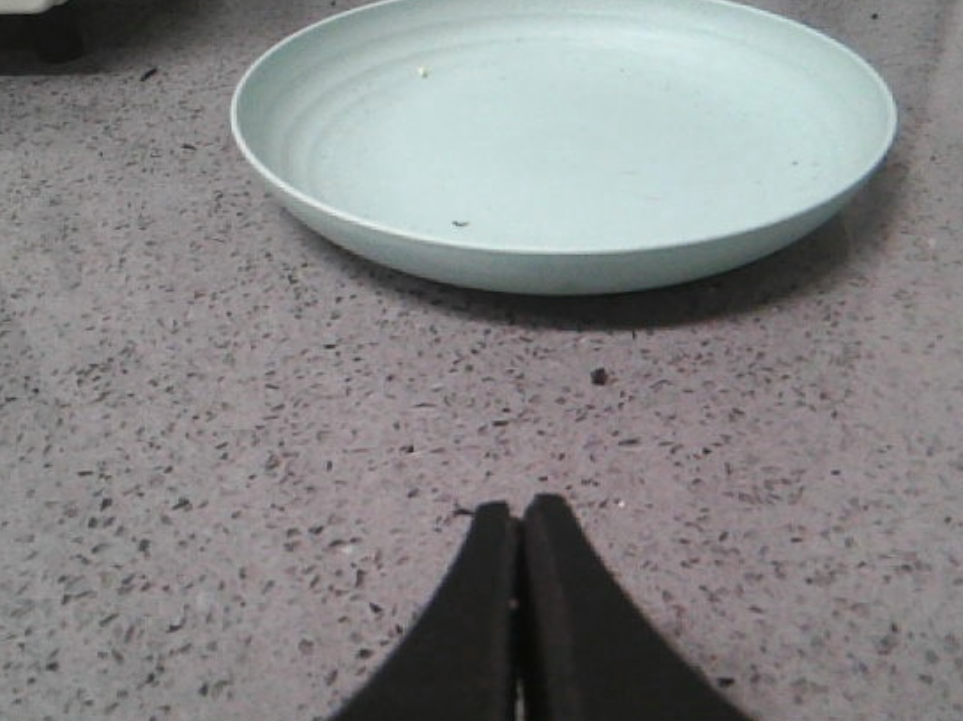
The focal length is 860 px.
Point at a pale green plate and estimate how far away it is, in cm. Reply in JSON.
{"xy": [513, 136], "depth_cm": 29.6}
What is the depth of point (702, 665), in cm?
14.6
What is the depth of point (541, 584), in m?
0.090
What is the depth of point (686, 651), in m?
0.148
